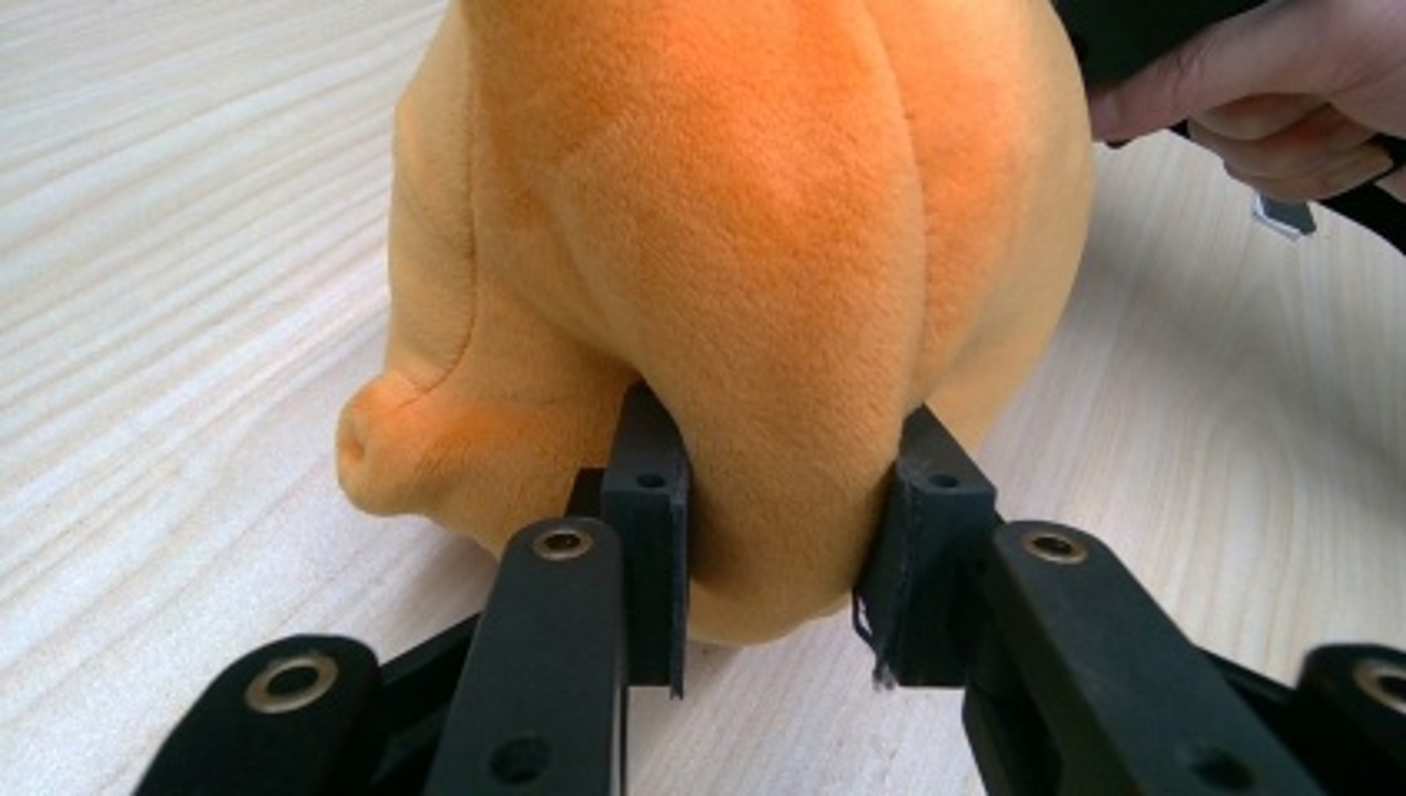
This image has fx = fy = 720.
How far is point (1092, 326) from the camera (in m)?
0.236
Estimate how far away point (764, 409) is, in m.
0.079
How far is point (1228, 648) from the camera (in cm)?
17.2
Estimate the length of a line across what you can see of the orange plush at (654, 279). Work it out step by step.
Actual size: about 10.3 cm
Opposite edges: (388, 230), (1039, 352)
Apparent size = sqrt((1039 - 388)^2 + (352 - 230)^2) = 662 px
